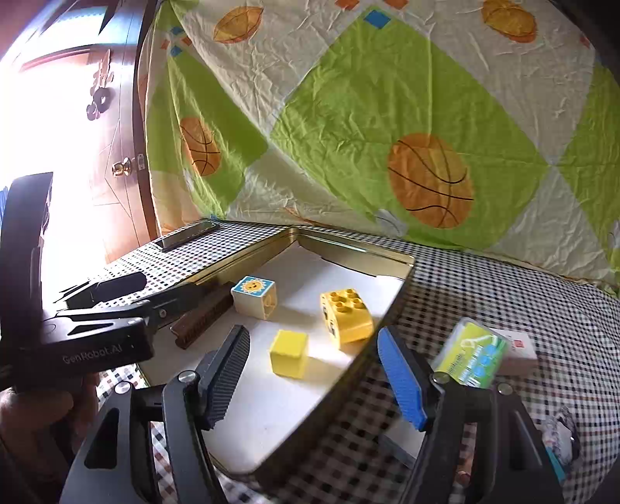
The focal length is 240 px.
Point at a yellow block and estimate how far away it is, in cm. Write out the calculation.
Position in the image: (289, 347)
Edge pixels: (269, 350), (306, 357)
Apparent size = √((306 − 269)² + (357 − 350)²) = 38 px
Physical size ≈ 2.9 cm
Distance = focal length × physical size / apparent size = 240 × 2.9 / 38 = 18.3 cm
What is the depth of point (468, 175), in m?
0.30
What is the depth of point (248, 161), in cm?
46.8
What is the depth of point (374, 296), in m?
0.28
